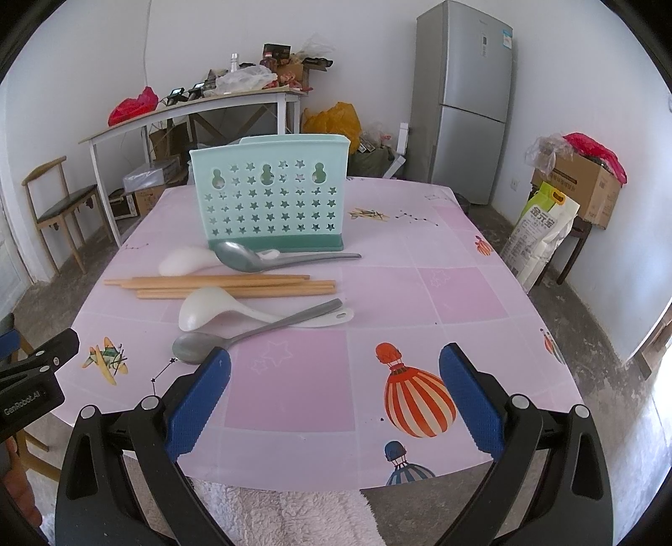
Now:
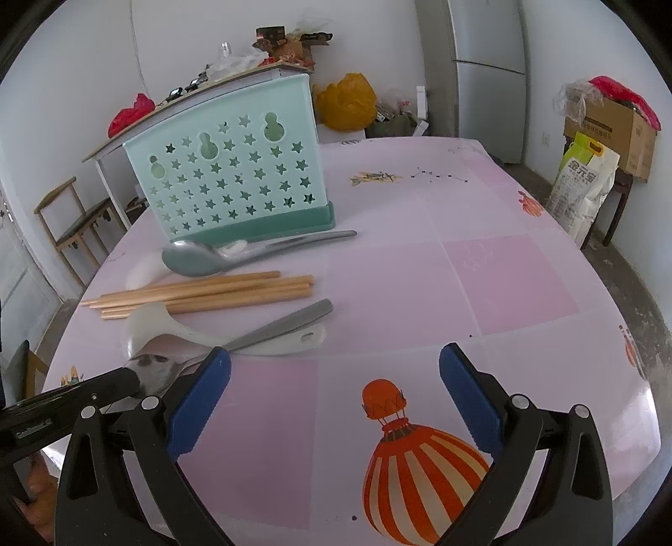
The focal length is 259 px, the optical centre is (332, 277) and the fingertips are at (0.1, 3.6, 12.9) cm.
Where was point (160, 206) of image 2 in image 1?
[209, 211]
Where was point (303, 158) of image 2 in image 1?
[334, 199]
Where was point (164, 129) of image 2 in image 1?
[232, 151]
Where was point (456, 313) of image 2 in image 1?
[426, 310]
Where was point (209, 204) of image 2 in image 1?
[254, 218]
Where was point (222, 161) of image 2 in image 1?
[275, 189]
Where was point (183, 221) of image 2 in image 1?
[227, 227]
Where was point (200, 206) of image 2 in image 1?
[246, 218]
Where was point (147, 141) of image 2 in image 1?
[213, 156]
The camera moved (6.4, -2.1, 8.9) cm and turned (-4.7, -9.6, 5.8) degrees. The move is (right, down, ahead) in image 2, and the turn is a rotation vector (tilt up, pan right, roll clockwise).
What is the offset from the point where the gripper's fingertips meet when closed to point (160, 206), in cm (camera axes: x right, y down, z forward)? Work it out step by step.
Match in image 1: (209, 211)
Lens distortion: too large to triangulate
Depth by eye ≈ 21.2 cm
Right of the camera ≈ -17.4 cm
Down from the camera ≈ -7.1 cm
From the fingertips = (right, down, depth) - fingertips = (-17.4, -7.1, 21.2) - (0.1, 3.6, 12.9) = (-17.5, -10.7, 8.3) cm
Is that point where the fingertips would close? no
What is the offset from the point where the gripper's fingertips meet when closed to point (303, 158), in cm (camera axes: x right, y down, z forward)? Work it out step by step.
Match in image 1: (334, 199)
Lens distortion: small
With the camera's turn undone = (334, 199) rotated by (4.7, 9.6, -5.8) degrees = (369, 172)
Shift in x = 369 - 303 = 66 px
Pixels from centre = 369 - 332 = 37 px
Depth = (focal length × move right - pixels from centre × move ahead) / shift = (259 × 6.4 - 37 × 8.9) / 66 = (1657.6 - 329.3) / 66 = 1328.3 / 66 = 20.1 cm
Right of the camera ≈ -2.4 cm
Down from the camera ≈ -10.1 cm
From the fingertips = (right, down, depth) - fingertips = (-2.4, -10.1, 20.1) - (0.1, 3.6, 12.9) = (-2.5, -13.7, 7.2) cm
Is that point where the fingertips would close? no
